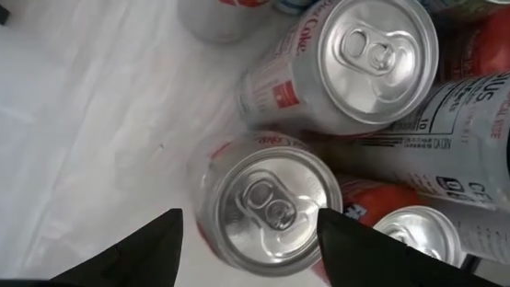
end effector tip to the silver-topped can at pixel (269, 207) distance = 0.4 inches
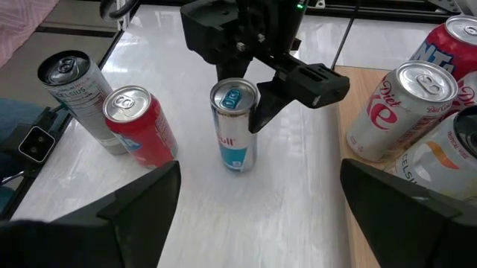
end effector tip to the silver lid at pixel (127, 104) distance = 8.5 inches
